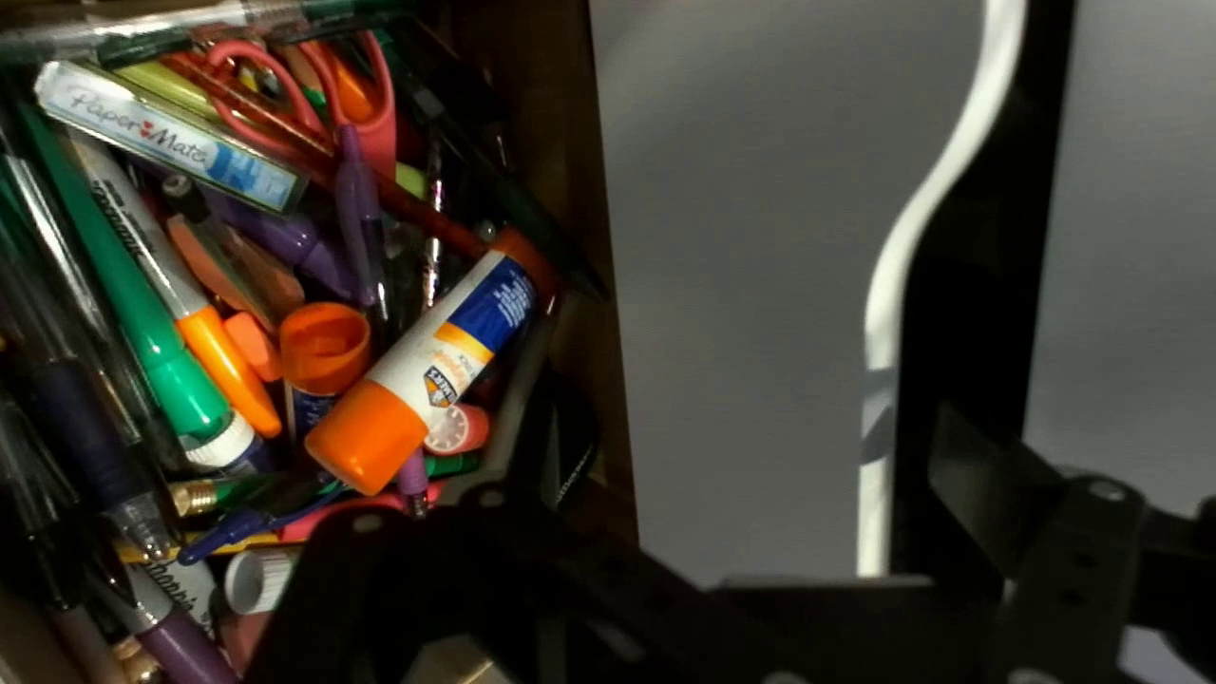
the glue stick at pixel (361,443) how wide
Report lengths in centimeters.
2.6 centimeters
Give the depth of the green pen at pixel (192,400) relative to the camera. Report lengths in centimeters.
21.8 centimeters
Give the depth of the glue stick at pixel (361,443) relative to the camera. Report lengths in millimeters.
207 millimeters
